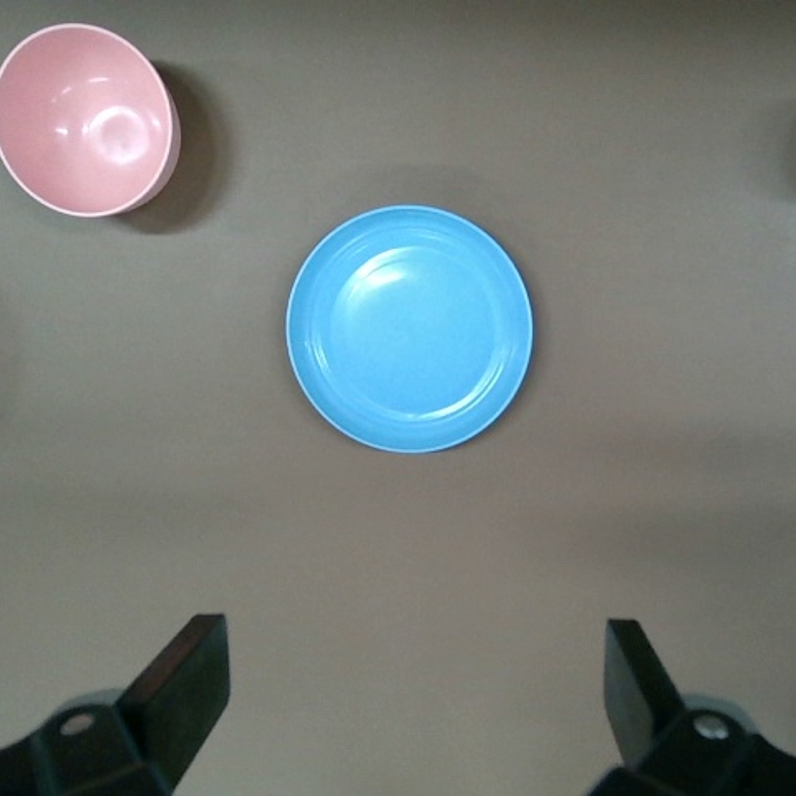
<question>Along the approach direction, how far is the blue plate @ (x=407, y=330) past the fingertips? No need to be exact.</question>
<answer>Approx. 38 centimeters.</answer>
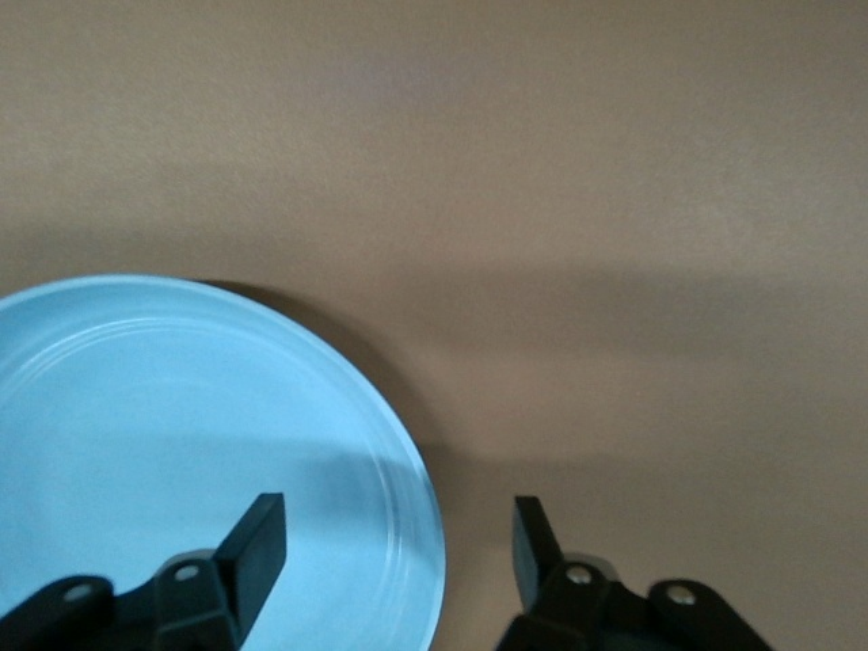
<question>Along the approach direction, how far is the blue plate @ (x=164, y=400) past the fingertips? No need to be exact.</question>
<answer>Approx. 3 centimeters.</answer>
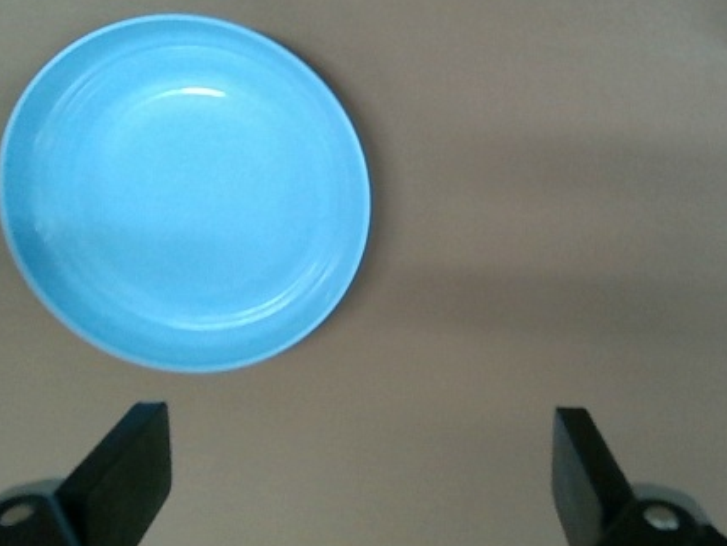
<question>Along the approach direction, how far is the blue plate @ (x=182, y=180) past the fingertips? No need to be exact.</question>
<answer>Approx. 21 centimeters.</answer>
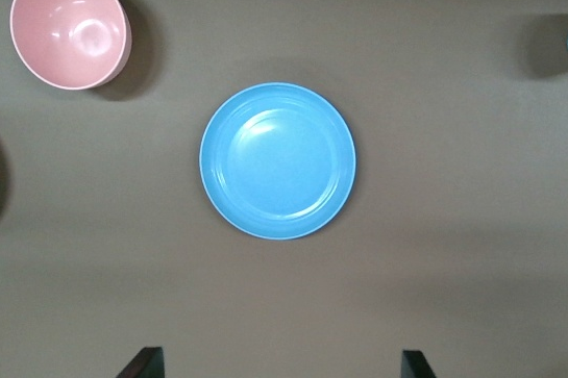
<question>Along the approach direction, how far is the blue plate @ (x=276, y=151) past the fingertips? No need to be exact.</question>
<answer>Approx. 38 centimeters.</answer>
